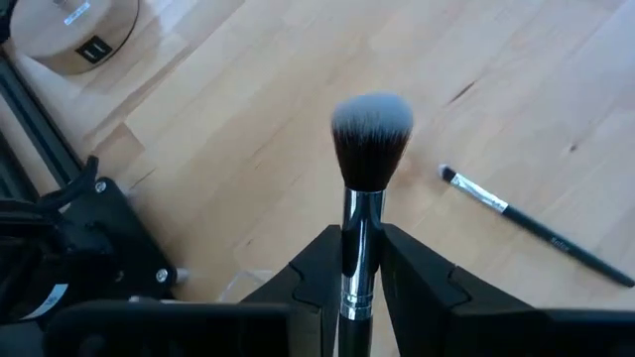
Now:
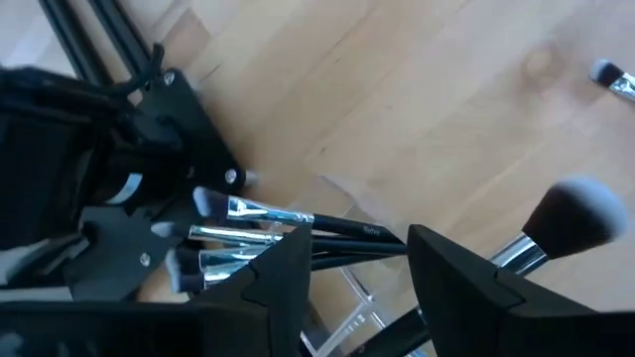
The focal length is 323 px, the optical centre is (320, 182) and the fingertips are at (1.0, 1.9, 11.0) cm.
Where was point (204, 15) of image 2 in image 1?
[137, 129]
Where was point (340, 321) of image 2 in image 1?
out of view
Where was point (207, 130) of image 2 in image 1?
[138, 232]
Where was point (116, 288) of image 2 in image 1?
out of view
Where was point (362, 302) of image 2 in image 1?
out of view
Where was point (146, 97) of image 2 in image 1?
[74, 205]
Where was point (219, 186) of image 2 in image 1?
[151, 290]
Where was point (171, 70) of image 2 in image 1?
[102, 179]
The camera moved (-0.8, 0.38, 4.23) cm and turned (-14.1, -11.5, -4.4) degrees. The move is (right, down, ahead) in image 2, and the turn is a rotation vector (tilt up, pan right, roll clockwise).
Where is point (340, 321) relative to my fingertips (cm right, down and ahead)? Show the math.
Same point in image 1: out of view, so can't triangulate
Estimated depth: about 21.5 cm
Right of the camera: about 1.3 cm
Down from the camera: about 9.4 cm
From the fingertips = (right, down, depth) - fingertips = (1.3, 9.4, 21.5) - (1.0, 1.9, 11.0) = (0.3, 7.5, 10.5) cm
Between the fingers? no
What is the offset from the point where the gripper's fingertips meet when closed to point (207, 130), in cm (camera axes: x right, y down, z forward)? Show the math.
Same point in image 1: (138, 232)
Lens distortion: small, but the shift is too small to rely on once the turn is undone
Estimated depth: about 24.5 cm
Right of the camera = (x - centre x) * depth / focal length = (207 - 320) * 24.5 / 323 = -8.6 cm
Down from the camera = (y - centre y) * depth / focal length = (130 - 182) * 24.5 / 323 = -3.9 cm
From the fingertips = (right, down, depth) - fingertips = (-8.6, -3.9, 24.5) - (1.0, 1.9, 11.0) = (-9.6, -5.8, 13.5) cm
Between the fingers? no
